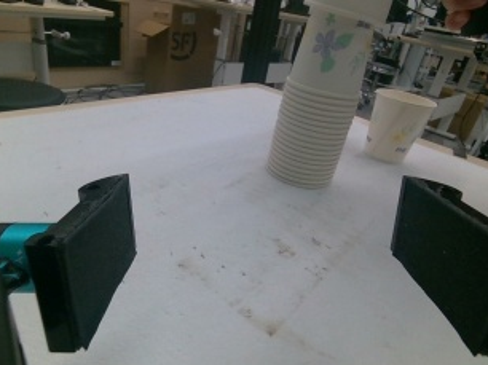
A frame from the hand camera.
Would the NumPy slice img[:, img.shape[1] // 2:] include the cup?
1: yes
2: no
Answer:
1
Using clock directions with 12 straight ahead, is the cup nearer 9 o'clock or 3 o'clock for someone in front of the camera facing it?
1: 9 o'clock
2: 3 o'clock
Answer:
1
